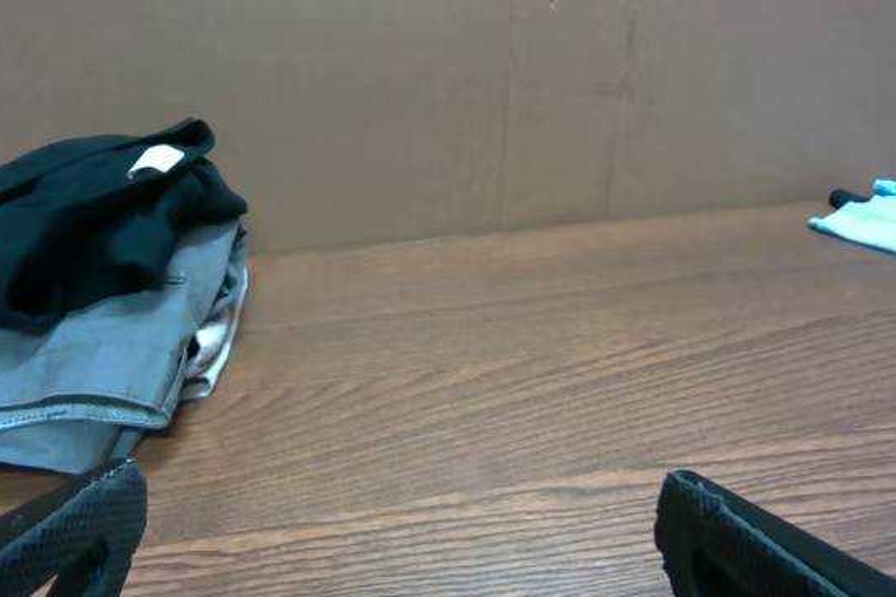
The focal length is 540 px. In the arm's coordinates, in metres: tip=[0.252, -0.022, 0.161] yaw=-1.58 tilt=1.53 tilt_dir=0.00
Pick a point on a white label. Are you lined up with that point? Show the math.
White label: pixel (161, 156)
Going straight down, the gripper lands: below the image
Error right in the image ≈ -0.167 m
Error up in the image ≈ 0.298 m
Image right, in the arm's axes = (cos(yaw), sin(yaw)) = (cos(-1.58), sin(-1.58)) = (-0.009, -1.000)
Image up, in the arm's axes = (-sin(yaw), cos(yaw)) = (1.000, -0.009)
Move = error right × image right + error up × image up = -0.167 × (-0.009, -1.000) + 0.298 × (1.000, -0.009) = (0.300, 0.164) m
Goal = tip + move = (0.252, -0.022) + (0.300, 0.164) = (0.552, 0.142) m
Length of the move = √(0.300² + 0.164²) = 0.342 m
Lined up (within 0.02 m)? 0.342 ≥ 0.02, so no
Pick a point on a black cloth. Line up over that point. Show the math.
Black cloth: pixel (25, 239)
Going straight down, the gripper lands: below the image
Error right in the image ≈ -0.211 m
Error up in the image ≈ 0.206 m
Image right, in the arm's axes = (cos(yaw), sin(yaw)) = (cos(-1.58), sin(-1.58)) = (-0.009, -1.000)
Image up, in the arm's axes = (-sin(yaw), cos(yaw)) = (1.000, -0.009)
Move = error right × image right + error up × image up = -0.211 × (-0.009, -1.000) + 0.206 × (1.000, -0.009) = (0.208, 0.209) m
Goal = tip + move = (0.252, -0.022) + (0.208, 0.209) = (0.460, 0.187) m
Length of the move = √(0.208² + 0.209²) = 0.295 m
Already lined up (within 0.02 m)? 0.295 ≥ 0.02, so no
